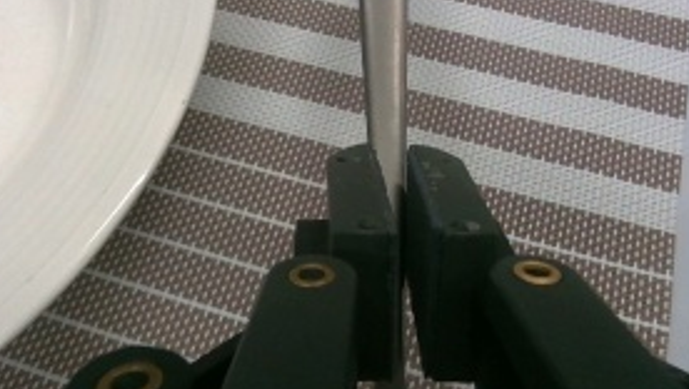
distance from camera to the steel utensil seen at (380, 18) (m) = 0.103
dist the steel utensil seen at (380, 18) to the spot at (146, 173) (m) = 0.054
the spot at (508, 193) depth (from camera) (m) = 0.141
the spot at (76, 385) vs the spot at (18, 88) nearer = spot at (76, 385)
proximity winner the spot at (413, 273) vs the spot at (153, 71) = spot at (413, 273)
the spot at (146, 173) vs the spot at (183, 310) nearer = spot at (146, 173)
